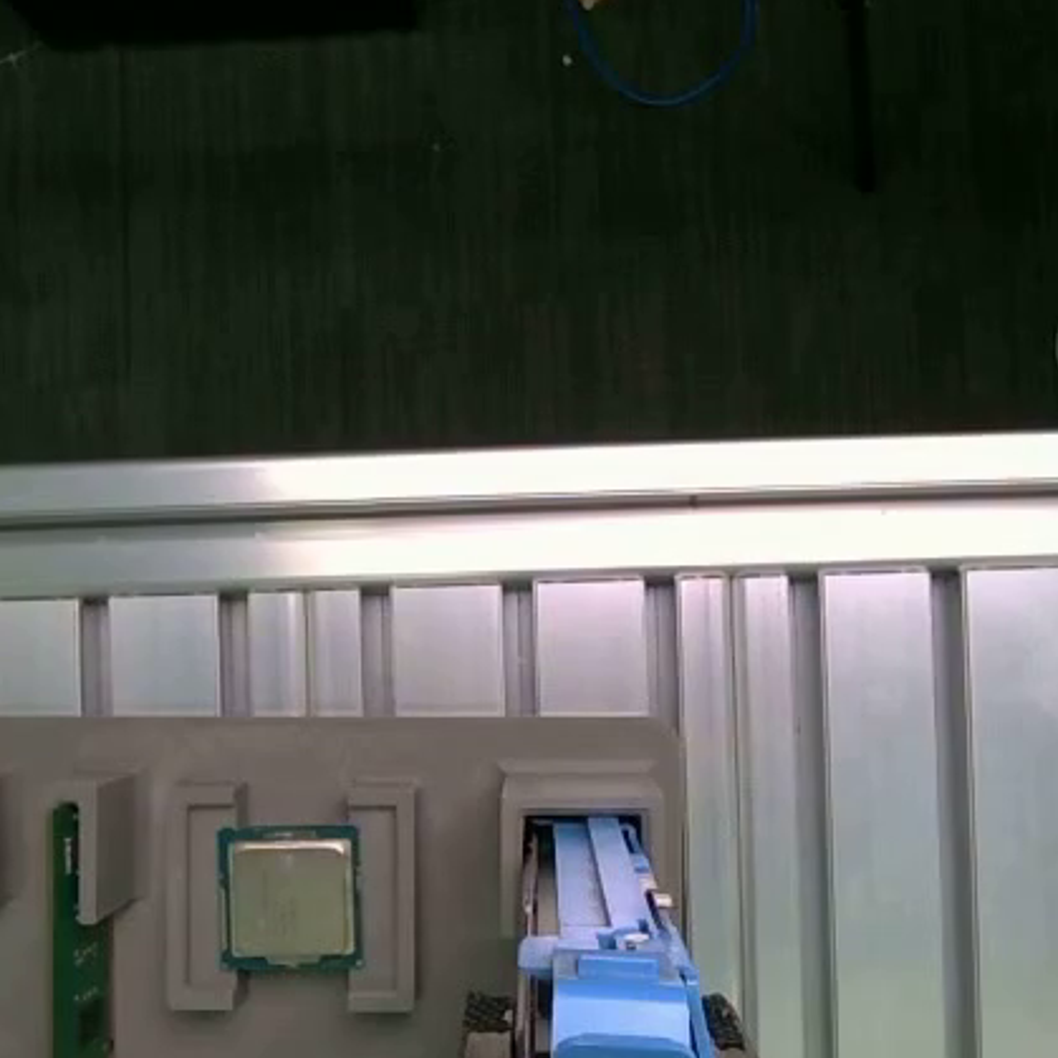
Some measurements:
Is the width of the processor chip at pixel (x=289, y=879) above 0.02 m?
yes
